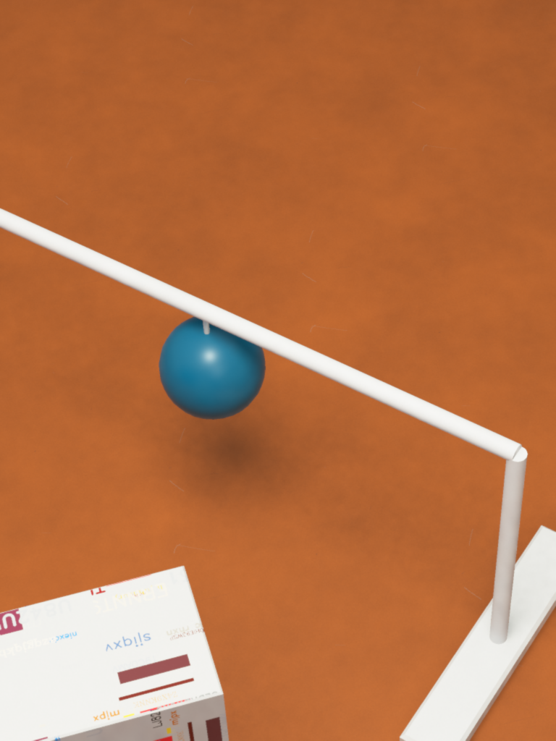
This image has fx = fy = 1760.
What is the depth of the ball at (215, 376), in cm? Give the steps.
Actual size ≈ 5.5 cm
Edges: (161, 351), (256, 395)
Apparent size = √((256 − 161)² + (395 − 351)²) = 105 px
Distance = focal length × actual size / apparent size = 1760 × 5.5 / 105 = 92.2 cm
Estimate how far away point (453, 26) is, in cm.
132.2
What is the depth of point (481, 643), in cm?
95.2
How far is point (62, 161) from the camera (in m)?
1.24
